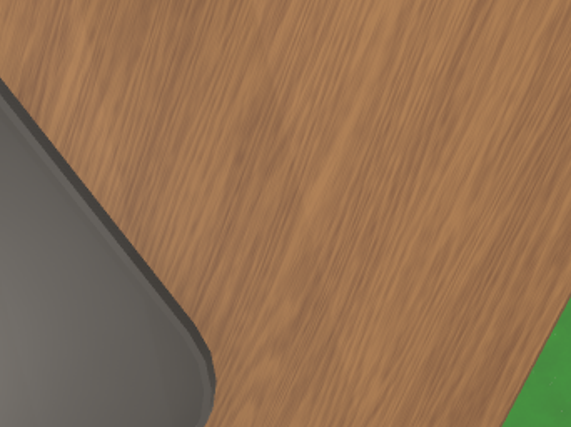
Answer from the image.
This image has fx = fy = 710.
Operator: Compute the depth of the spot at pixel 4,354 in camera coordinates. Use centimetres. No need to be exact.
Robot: 34 cm
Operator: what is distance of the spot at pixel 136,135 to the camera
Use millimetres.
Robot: 312 mm
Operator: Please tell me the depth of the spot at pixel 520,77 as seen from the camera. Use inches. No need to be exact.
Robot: 11 in
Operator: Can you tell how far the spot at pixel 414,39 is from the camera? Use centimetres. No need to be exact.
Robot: 29 cm
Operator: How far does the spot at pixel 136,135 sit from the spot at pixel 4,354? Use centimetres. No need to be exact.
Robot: 12 cm
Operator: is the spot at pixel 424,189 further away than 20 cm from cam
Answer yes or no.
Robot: yes
